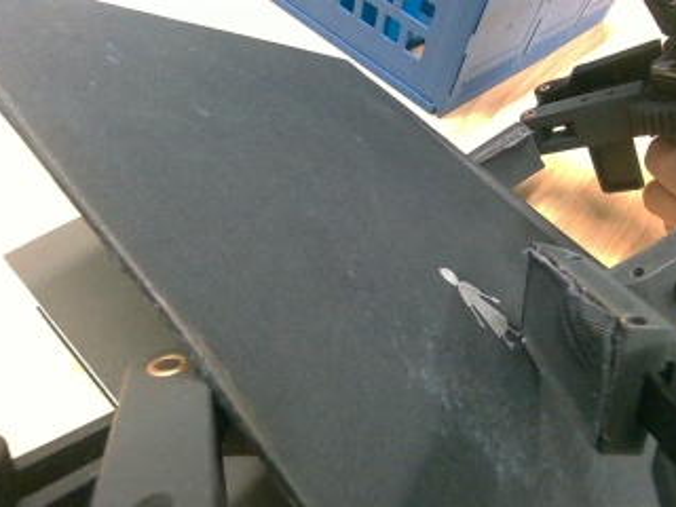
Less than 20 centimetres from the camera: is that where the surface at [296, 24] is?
nope
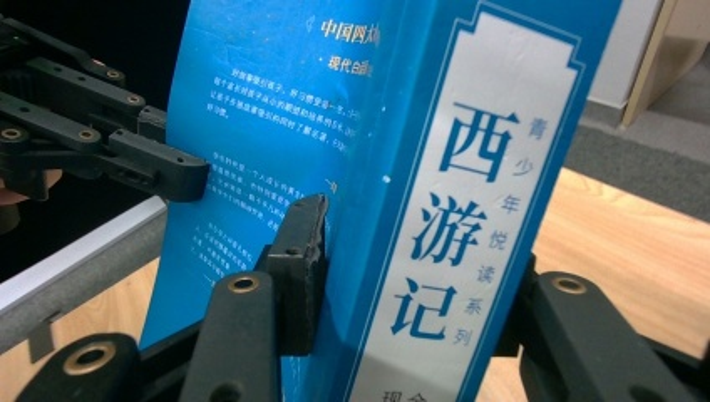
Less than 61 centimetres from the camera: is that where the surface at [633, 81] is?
nope
